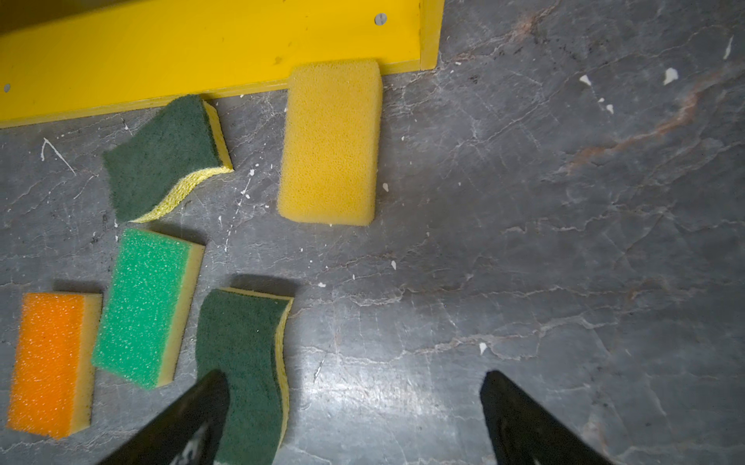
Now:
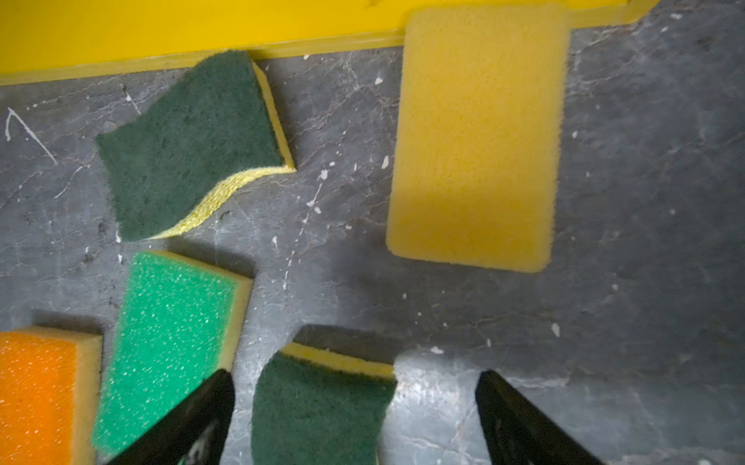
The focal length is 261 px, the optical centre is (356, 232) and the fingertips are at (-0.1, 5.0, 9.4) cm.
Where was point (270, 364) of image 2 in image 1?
[208, 295]
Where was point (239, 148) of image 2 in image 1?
[192, 155]
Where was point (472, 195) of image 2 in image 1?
[326, 177]
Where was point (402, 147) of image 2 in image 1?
[287, 150]
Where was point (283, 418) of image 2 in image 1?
[214, 328]
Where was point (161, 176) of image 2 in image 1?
[143, 177]
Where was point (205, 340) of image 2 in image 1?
[168, 283]
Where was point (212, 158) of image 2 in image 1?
[175, 163]
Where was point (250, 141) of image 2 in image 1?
[198, 151]
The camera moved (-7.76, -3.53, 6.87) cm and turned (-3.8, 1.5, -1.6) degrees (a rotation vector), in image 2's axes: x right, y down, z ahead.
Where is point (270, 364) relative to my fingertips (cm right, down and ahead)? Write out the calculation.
Same point in image 1: (208, 295)
Lens distortion: small
Corrected for the turn = (208, 295) rotated by (3.8, -1.5, 1.6) degrees = (199, 274)
Shift in y = 274 - 364 = -90 px
Pixels from centre = 274 - 232 = 42 px
Depth = (focal length · move down - pixels from centre · move ahead) / shift = (261 · (-3.53) - 42 · 6.87) / (-90) = (-921.33 - 288.54) / (-90) = -1209.87 / (-90) = 13.4 cm
Right of the camera ≈ -4.4 cm
Down from the camera ≈ 6.3 cm
Offset = (right, down, depth) - fingertips = (-4.4, 6.3, 13.4) - (-0.1, 5.0, 9.4) = (-4.3, 1.3, 4.0) cm
Would closing now pinch that exact spot? no
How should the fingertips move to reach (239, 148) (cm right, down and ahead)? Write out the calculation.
Same point in image 1: (192, 155)
Lens distortion: small
Corrected for the turn = (192, 155) rotated by (3.8, -1.5, 1.6) degrees = (181, 129)
Shift in x = 181 - 239 = -58 px
Pixels from centre = 181 - 356 = -175 px
Depth = (focal length · move right - pixels from centre · move ahead) / shift = (261 · (-7.76) - (-175) · 6.87) / (-58) = (-2025.36 - (-1202.25)) / (-58) = -823.11 / (-58) = 14.2 cm
Right of the camera ≈ -6.4 cm
Down from the camera ≈ -4.3 cm
Offset = (right, down, depth) - fingertips = (-6.4, -4.3, 14.2) - (-0.1, 5.0, 9.4) = (-6.3, -9.3, 4.8) cm
Would closing now pinch that exact spot? no
